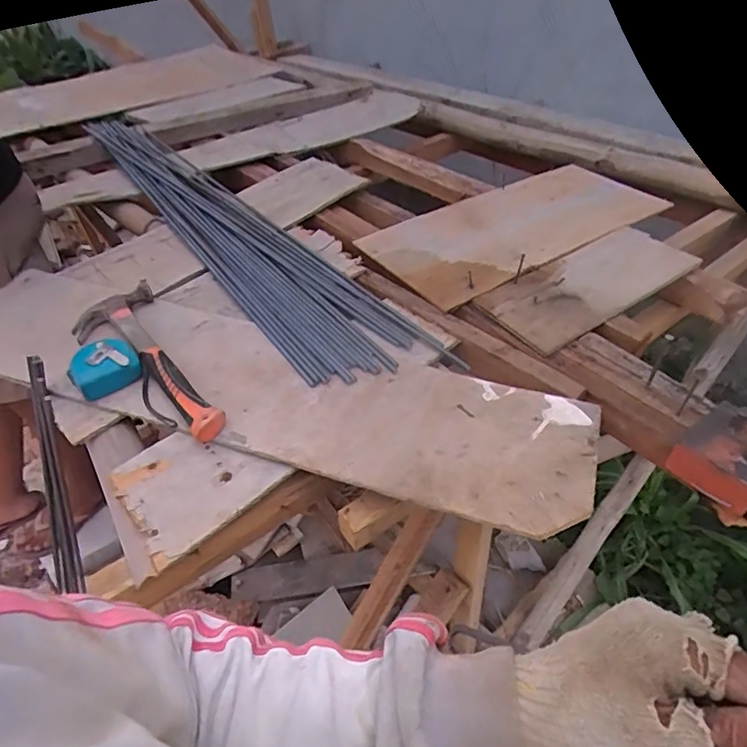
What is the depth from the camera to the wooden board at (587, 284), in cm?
80.9
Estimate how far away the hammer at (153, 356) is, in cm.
68.8
